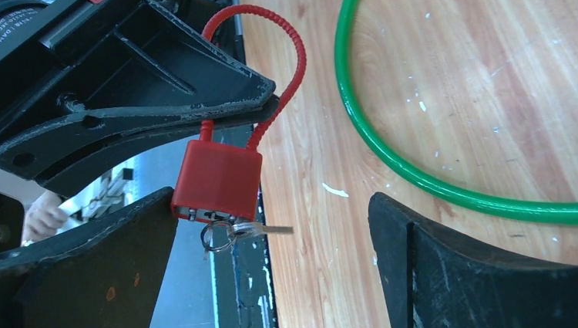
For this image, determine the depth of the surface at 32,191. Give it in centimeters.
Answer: ~17.6 cm
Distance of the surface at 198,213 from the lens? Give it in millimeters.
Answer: ~130 mm
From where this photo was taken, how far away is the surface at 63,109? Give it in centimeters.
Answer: ~14.5 cm
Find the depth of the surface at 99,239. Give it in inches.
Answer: ~3.6 in
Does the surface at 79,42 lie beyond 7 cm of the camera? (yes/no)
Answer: yes
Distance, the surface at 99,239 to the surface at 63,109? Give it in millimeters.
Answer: ~85 mm
